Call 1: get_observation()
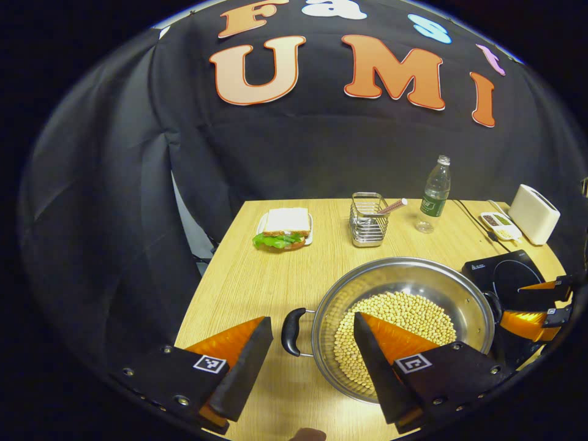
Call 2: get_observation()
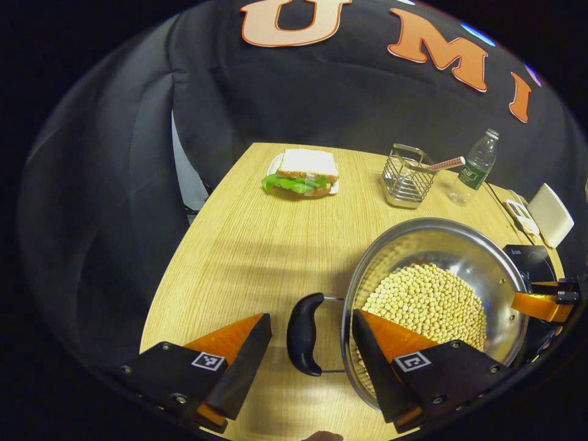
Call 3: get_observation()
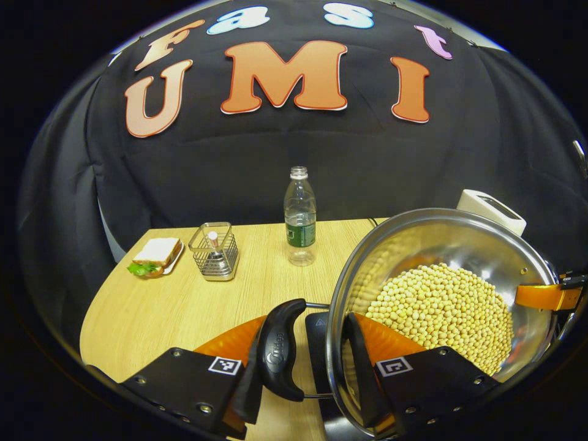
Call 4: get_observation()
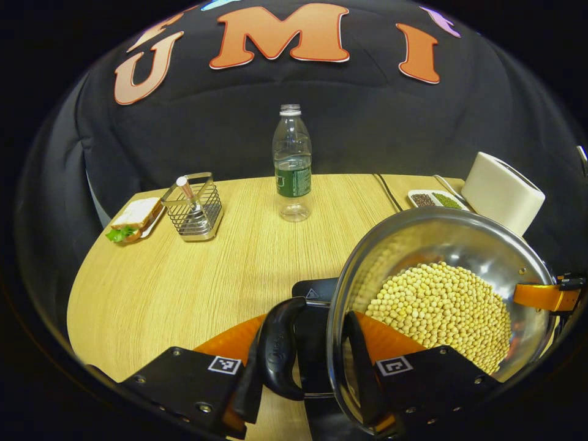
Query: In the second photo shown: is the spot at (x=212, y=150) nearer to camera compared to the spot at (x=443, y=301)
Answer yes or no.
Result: No.
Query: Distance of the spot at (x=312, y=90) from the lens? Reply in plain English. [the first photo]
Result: It's 43.1 cm away.
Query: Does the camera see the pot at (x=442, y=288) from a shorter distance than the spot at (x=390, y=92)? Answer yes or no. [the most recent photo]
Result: Yes.
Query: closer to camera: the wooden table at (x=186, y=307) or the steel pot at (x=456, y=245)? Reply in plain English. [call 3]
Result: Should be the steel pot.
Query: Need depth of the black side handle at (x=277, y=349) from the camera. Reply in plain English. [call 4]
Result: Approximately 8.2 cm.
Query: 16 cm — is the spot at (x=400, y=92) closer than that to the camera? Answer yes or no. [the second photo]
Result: No.
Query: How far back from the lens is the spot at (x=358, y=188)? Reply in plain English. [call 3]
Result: Around 63.1 cm.
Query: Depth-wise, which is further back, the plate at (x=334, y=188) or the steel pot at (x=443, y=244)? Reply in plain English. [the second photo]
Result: The farther one is the plate.
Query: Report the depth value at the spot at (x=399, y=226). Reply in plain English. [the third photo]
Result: The depth is 16.7 cm.
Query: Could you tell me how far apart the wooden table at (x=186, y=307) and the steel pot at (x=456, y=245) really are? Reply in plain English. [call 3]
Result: About 46.7 cm apart.
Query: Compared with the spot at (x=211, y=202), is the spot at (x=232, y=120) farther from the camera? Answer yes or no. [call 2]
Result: Yes.
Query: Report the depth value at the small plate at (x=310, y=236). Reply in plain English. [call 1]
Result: It's 41.4 cm away.
